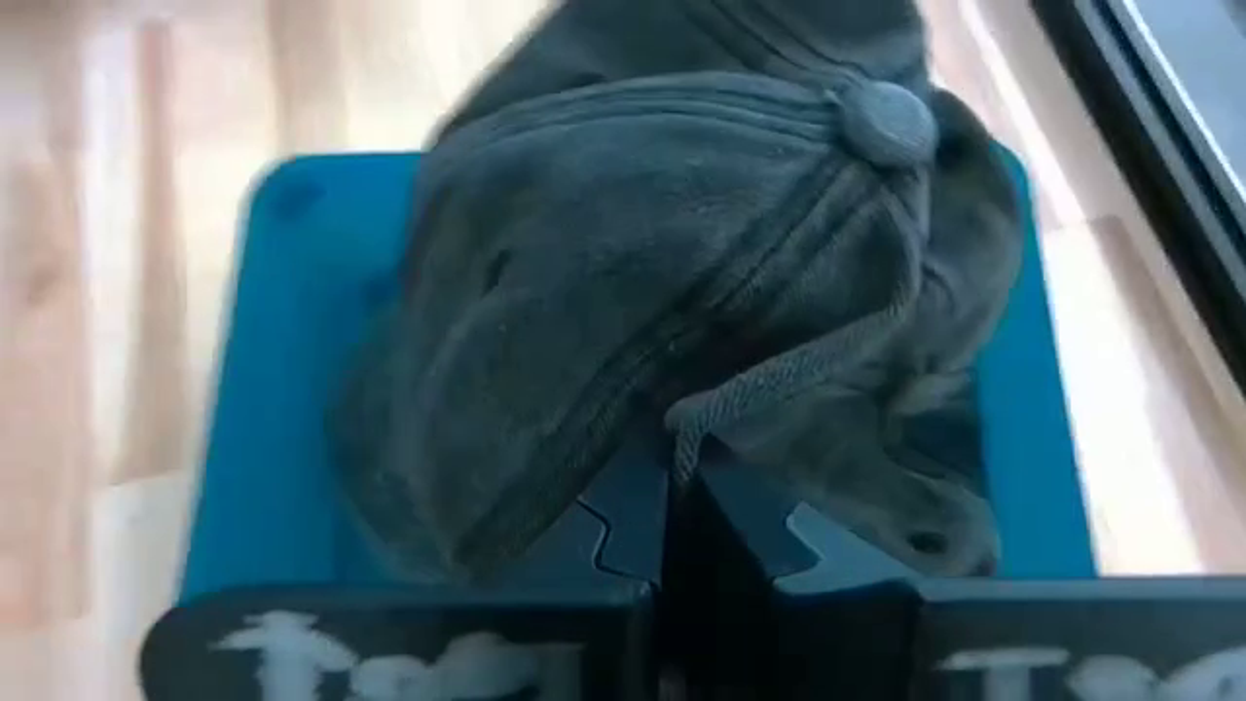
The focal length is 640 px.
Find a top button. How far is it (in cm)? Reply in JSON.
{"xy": [880, 119], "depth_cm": 9.8}
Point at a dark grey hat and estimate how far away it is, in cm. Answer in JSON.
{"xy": [643, 273], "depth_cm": 9.8}
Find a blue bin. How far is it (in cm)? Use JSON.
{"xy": [293, 215], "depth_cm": 23.6}
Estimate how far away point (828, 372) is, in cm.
10.1
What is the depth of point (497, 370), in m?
0.11
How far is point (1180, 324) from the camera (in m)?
0.24
